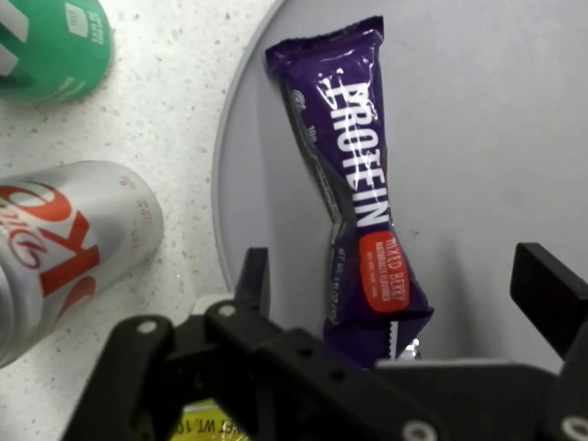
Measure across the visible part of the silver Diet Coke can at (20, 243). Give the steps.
Real span ≈ 5.5 cm
Endpoints: (7, 177), (41, 339)
Span in pixels = √((41 − 7)² + (339 − 177)²) = 166 px
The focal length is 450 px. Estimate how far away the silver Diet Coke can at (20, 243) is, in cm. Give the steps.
Distance from the camera = focal length × real span / span in pixels = 450 × 5.5 / 166 = 14.9 cm
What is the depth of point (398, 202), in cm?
20.7
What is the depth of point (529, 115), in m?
0.20
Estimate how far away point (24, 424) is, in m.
0.26
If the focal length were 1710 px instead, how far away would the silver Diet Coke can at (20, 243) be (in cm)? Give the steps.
Distance from the camera = focal length × real span / span in pixels = 1710 × 5.5 / 166 = 56.7 cm
